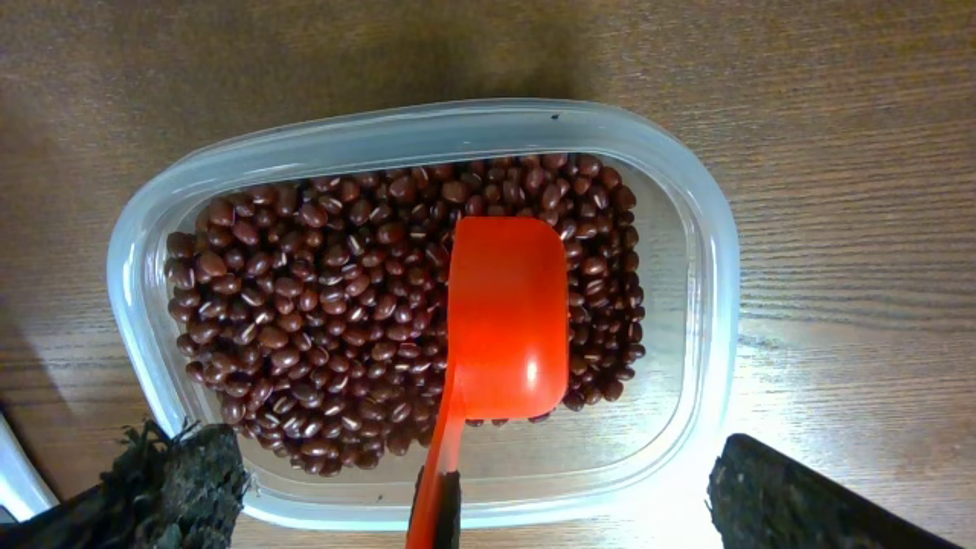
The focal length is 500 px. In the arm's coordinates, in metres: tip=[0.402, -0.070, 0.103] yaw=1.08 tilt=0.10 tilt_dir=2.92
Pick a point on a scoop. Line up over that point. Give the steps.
Scoop: at (507, 375)
Where the gripper would land: (487, 369)
Error right in the picture ≈ 0.005 m
Error up in the picture ≈ -0.002 m
Picture right, in the arm's axes = (cos(yaw), sin(yaw)) = (cos(1.08), sin(1.08)) = (0.471, 0.882)
Picture up, in the arm's axes = (-sin(yaw), cos(yaw)) = (-0.882, 0.471)
Move = error right * picture right + error up * picture up = 0.005 * (0.471, 0.882) + (-0.002) * (-0.882, 0.471) = (0.004, 0.003) m
Target = tip + move = (0.402, -0.070) + (0.004, 0.003) = (0.406, -0.067) m
Distance to move = sqrt(0.004^2 + 0.003^2) = 0.005 m
Lined up before the move (within 0.02 m)? 0.005 < 0.02, so yes
